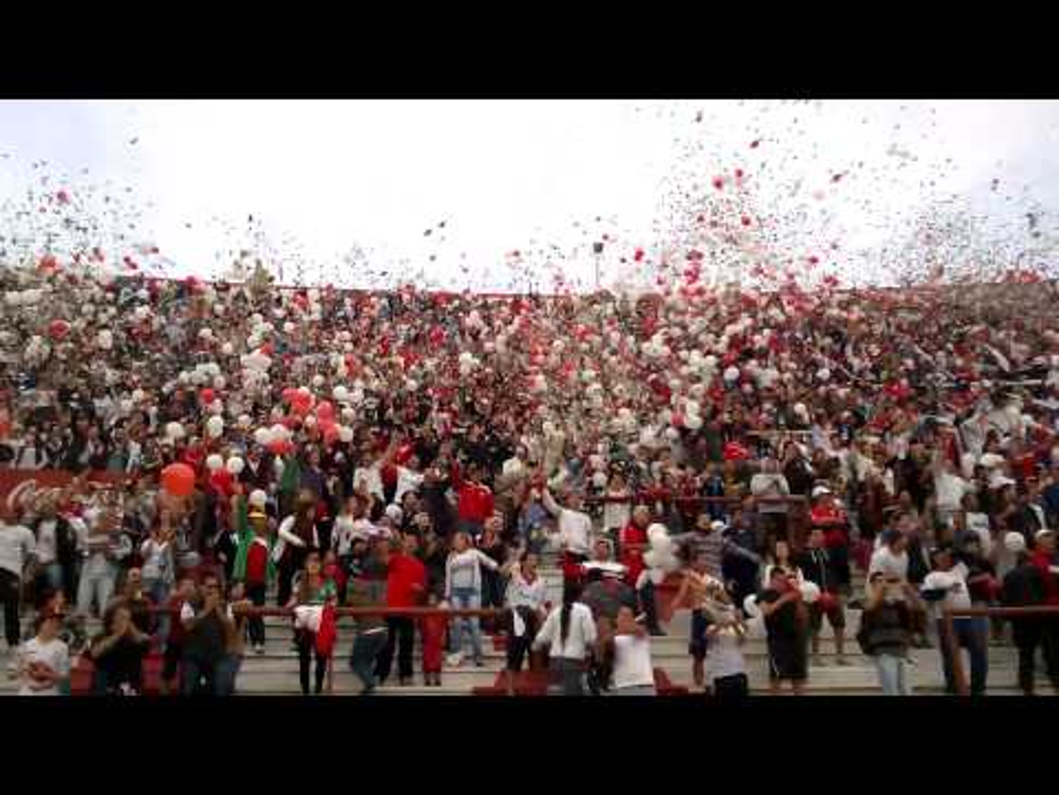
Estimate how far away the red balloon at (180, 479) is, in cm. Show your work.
Edge pixels: (160, 479), (196, 479)
Real span ≈ 30.1 cm
Apparent span = 196 − 160 = 36 px
Focal length ≈ 1120 px
Distance from the camera = focal length × real span ÷ apparent span = 1120 × 30.1 ÷ 36 = 936.4 cm
